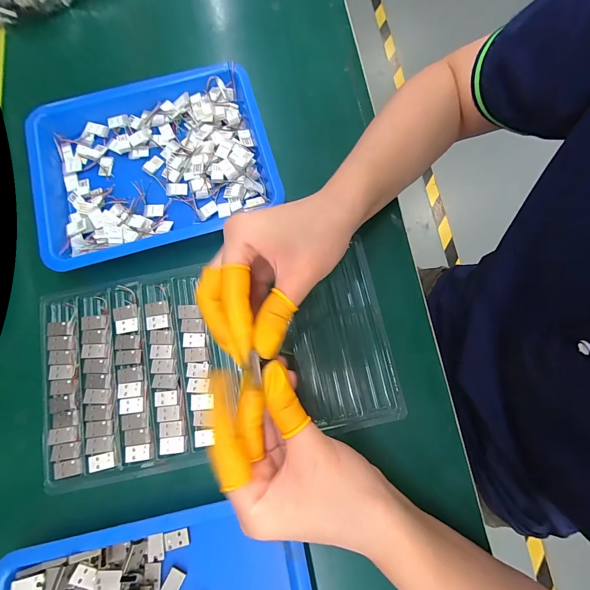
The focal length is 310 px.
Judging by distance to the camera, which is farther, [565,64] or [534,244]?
[534,244]

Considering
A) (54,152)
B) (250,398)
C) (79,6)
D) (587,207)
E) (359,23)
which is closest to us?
(250,398)

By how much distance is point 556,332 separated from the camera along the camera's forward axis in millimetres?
227

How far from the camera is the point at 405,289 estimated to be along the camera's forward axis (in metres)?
0.29

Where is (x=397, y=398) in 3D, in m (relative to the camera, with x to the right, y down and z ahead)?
(0.087, 0.087, 0.261)

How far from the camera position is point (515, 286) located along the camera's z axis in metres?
0.27

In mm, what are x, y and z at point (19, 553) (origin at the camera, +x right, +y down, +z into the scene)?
(-192, 180, 216)

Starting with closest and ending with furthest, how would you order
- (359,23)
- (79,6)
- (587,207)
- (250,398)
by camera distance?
(250,398) < (587,207) < (79,6) < (359,23)

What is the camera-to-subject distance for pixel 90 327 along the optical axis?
0.884 feet

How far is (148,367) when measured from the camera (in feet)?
0.86

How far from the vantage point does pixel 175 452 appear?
9.72 inches

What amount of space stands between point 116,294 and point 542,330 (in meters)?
0.35

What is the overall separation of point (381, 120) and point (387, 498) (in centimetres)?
27.2

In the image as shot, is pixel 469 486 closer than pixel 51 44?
Yes

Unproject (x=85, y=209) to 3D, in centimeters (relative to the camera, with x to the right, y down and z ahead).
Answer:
(-19.7, -8.0, 29.1)

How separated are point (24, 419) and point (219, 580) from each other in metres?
0.21

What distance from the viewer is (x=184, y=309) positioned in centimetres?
27.0

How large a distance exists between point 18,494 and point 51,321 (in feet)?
0.45

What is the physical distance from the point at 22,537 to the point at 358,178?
365mm

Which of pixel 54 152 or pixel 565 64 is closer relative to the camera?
pixel 565 64

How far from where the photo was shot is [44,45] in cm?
36.4

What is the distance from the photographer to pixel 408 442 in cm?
26.6

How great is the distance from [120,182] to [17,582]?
0.32 m
